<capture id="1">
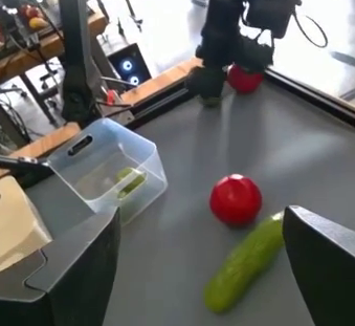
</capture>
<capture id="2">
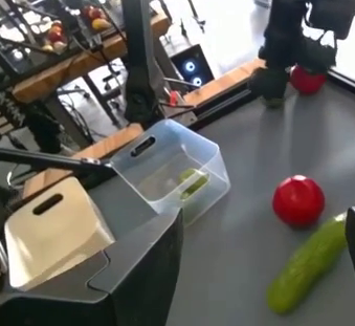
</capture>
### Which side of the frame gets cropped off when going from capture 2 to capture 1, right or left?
left

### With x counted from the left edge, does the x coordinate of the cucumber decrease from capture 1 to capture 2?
no

